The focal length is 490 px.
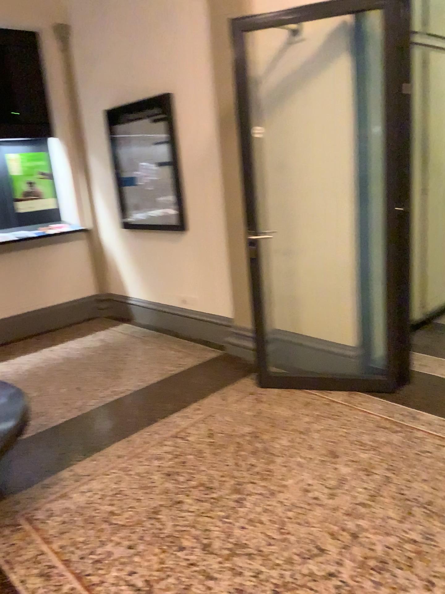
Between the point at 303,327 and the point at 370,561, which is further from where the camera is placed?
the point at 303,327

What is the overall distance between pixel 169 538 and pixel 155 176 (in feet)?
10.1

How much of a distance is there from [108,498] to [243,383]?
136cm

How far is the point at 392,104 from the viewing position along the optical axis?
2.79 metres

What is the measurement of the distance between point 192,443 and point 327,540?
98 cm

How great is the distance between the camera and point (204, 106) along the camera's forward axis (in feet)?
12.3

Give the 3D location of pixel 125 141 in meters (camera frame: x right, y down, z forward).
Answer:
(-0.89, -1.37, 4.55)

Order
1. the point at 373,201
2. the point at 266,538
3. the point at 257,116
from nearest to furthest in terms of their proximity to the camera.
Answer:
1. the point at 266,538
2. the point at 373,201
3. the point at 257,116

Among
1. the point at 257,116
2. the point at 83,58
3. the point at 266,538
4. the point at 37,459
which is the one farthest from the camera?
the point at 83,58

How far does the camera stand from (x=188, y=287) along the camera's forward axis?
4406 millimetres

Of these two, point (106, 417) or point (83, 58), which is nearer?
point (106, 417)

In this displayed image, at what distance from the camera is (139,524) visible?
2.13m

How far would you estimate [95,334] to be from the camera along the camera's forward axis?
189 inches

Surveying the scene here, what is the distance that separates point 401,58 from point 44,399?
10.3ft

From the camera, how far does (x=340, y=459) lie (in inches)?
96.7

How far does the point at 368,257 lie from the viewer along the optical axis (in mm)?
3086

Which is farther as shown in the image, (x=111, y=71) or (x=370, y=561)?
(x=111, y=71)

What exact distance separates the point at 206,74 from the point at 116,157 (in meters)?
1.46

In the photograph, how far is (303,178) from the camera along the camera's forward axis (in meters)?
3.27

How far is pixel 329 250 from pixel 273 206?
0.54 m

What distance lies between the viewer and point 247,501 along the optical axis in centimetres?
221

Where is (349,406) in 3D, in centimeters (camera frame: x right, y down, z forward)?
(77, 70, 297)

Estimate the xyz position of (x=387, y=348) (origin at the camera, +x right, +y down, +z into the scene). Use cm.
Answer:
(104, 36, 310)
